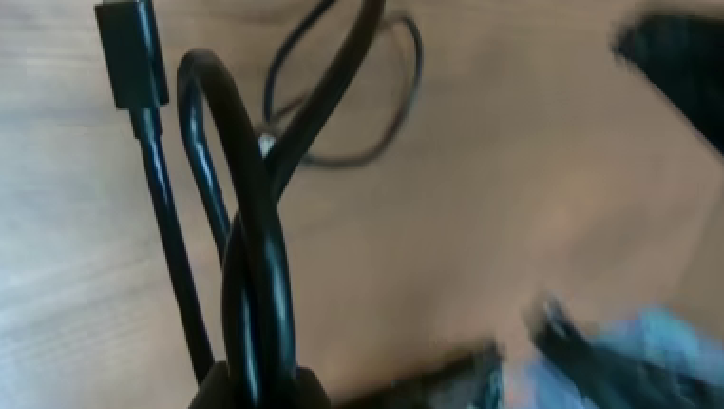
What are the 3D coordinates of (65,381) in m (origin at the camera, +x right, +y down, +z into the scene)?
(-0.183, 0.110, 0.364)

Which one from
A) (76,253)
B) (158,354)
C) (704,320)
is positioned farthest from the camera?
(704,320)

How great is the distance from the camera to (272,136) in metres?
0.38

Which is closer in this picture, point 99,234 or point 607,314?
point 99,234

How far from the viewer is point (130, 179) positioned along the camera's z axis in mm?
329

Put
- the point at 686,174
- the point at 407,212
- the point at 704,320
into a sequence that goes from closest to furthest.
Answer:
the point at 407,212, the point at 686,174, the point at 704,320

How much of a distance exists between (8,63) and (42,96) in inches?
0.87

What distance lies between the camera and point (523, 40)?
490 mm

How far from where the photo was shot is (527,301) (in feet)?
2.27

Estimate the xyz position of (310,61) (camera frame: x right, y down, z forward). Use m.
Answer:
(-0.032, -0.087, 0.372)

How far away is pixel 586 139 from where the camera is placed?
2.014 feet

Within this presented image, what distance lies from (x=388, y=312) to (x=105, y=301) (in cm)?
25.8

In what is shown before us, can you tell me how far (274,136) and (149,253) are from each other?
10.5 centimetres

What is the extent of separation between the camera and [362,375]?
22.04 inches

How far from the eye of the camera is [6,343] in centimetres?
32.6

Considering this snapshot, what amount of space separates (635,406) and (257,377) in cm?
10.0

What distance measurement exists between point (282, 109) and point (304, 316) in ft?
0.58

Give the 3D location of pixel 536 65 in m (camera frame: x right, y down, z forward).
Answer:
(0.137, -0.112, 0.514)

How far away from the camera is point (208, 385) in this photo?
0.271 ft

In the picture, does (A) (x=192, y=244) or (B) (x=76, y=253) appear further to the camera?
(A) (x=192, y=244)

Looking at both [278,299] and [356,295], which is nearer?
[278,299]

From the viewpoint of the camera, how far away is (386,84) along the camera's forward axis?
42.0cm

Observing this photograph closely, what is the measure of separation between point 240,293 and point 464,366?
589 mm
